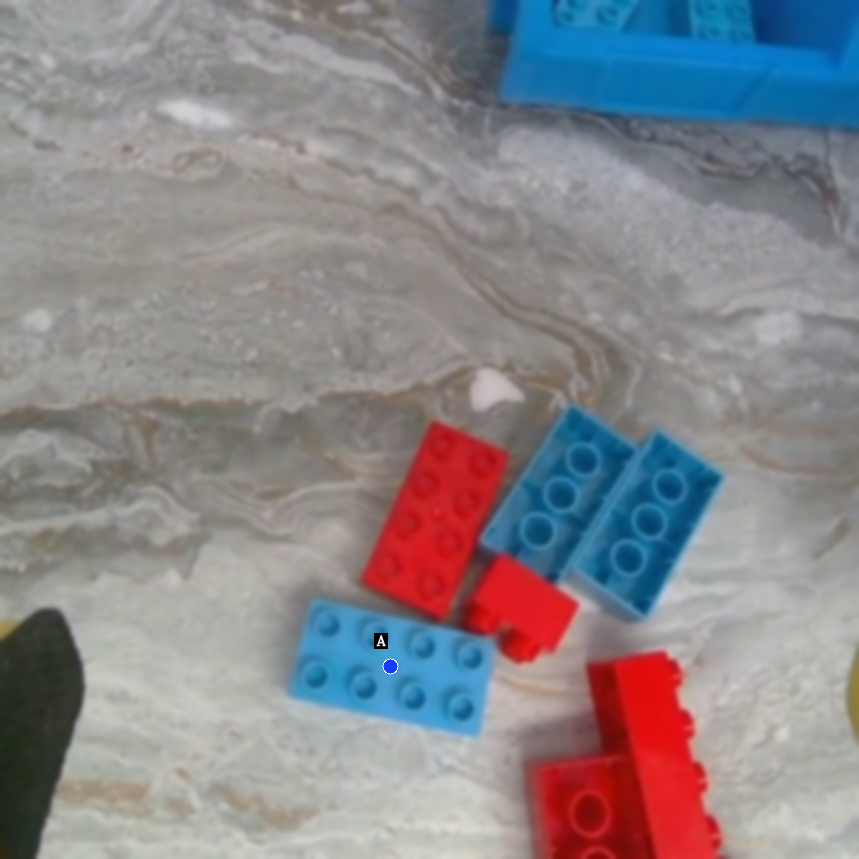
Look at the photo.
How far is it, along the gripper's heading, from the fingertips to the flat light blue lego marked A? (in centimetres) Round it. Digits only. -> 13
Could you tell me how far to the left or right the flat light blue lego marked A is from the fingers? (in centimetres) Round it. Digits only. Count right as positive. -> -2
